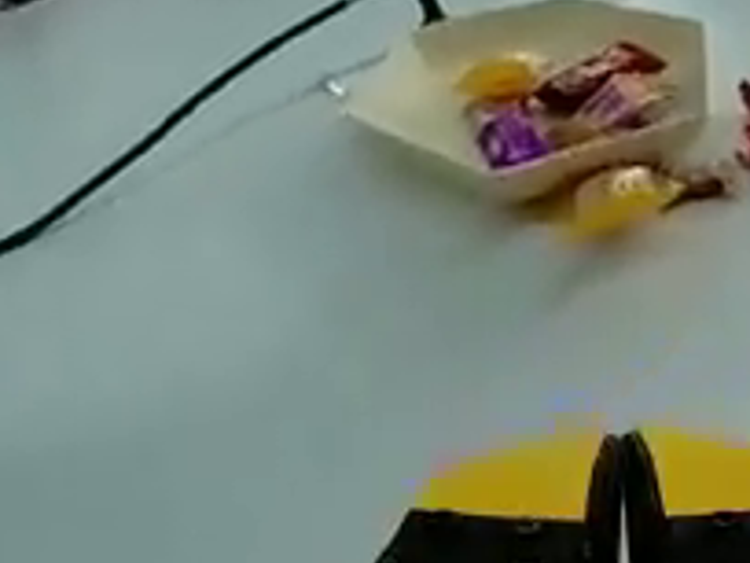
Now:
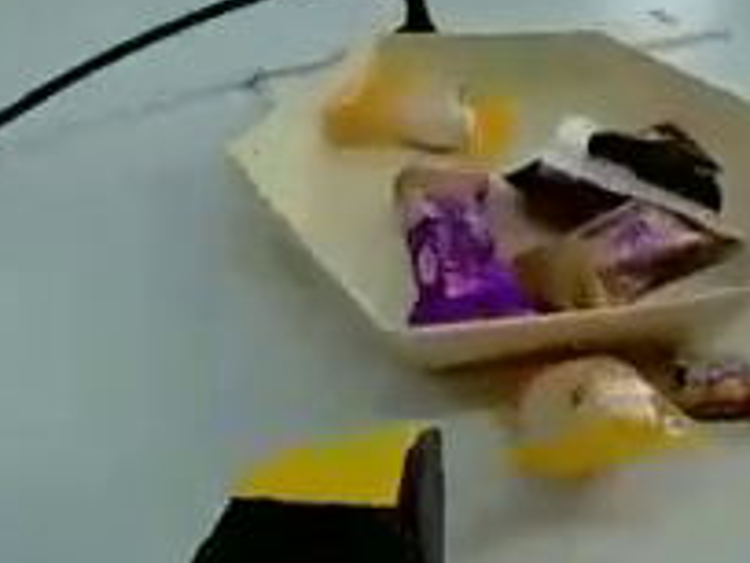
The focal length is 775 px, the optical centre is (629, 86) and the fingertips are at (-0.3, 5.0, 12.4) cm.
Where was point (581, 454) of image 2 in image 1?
[613, 214]
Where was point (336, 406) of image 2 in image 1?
[463, 253]
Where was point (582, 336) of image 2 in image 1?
[601, 160]
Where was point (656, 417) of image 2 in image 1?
[655, 191]
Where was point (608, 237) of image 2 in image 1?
[600, 109]
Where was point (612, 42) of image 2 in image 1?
out of view
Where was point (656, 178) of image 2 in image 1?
[622, 72]
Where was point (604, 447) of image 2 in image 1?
[627, 208]
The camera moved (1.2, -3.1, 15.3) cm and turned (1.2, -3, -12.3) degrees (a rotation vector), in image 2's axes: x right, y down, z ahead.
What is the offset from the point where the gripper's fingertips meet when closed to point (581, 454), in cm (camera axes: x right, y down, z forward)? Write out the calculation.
Match in image 1: (613, 214)
Lens distortion: too large to triangulate
Estimated depth: about 17.7 cm
Right of the camera: about -1.2 cm
Down from the camera: about 9.1 cm
From the fingertips = (right, down, depth) - fingertips = (-1.2, 9.1, 17.7) - (-0.3, 5.0, 12.4) = (-0.9, 4.1, 5.3) cm
If I closed now, would that point be between the fingertips? no
